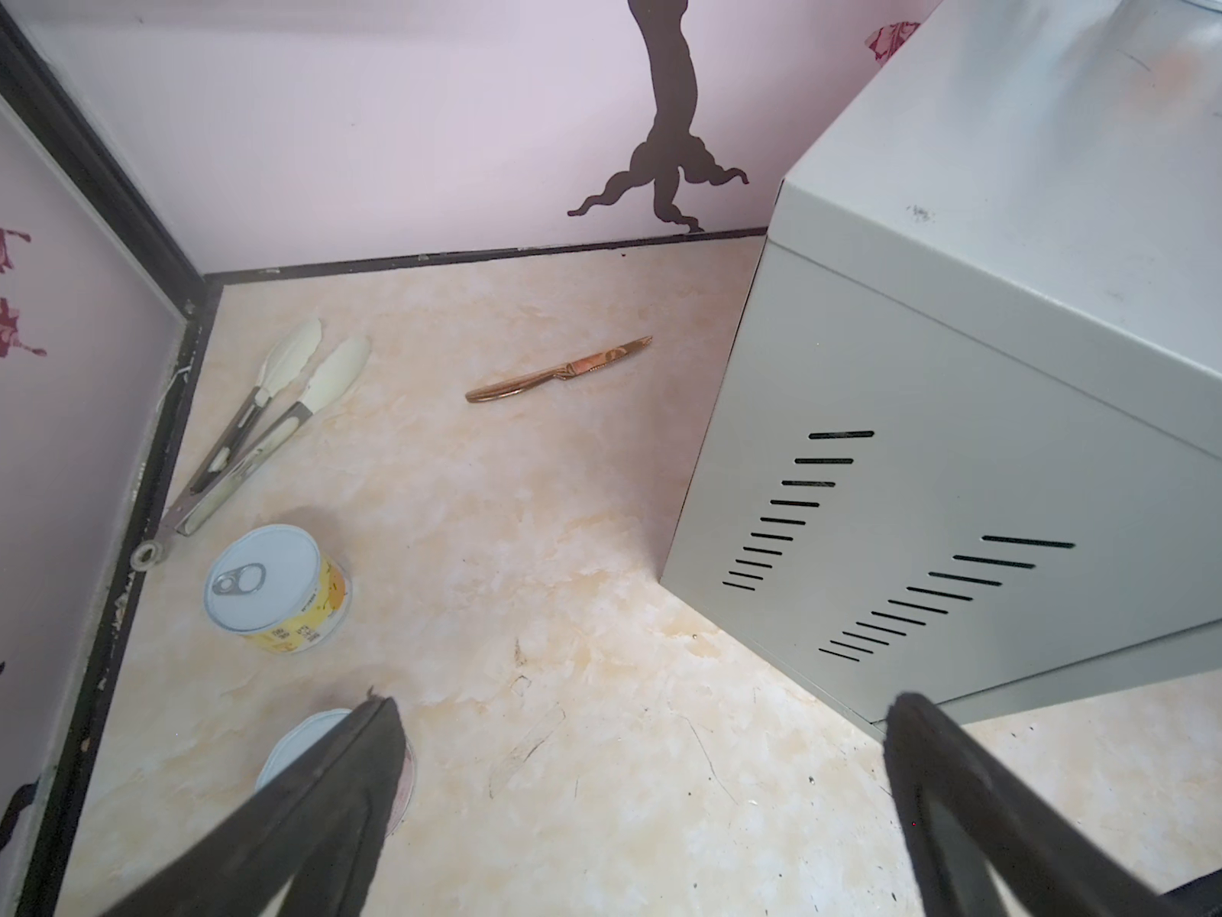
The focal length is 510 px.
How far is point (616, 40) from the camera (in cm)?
54.9
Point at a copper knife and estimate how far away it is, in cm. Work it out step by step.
Pixel: (622, 351)
Edges: (467, 401), (647, 345)
Span in pixels = √((647 − 467)² + (401 − 345)²) = 189 px
Actual span ≈ 20.4 cm
Depth = focal length × actual span ÷ span in pixels = 510 × 20.4 ÷ 189 = 55.0 cm
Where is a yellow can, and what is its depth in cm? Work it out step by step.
Pixel: (276, 594)
Edges: (231, 546), (320, 641)
Span in pixels = √((320 − 231)² + (641 − 546)²) = 130 px
Actual span ≈ 9.1 cm
Depth = focal length × actual span ÷ span in pixels = 510 × 9.1 ÷ 130 = 35.7 cm
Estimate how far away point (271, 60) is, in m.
0.485
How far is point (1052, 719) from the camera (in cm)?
41.2
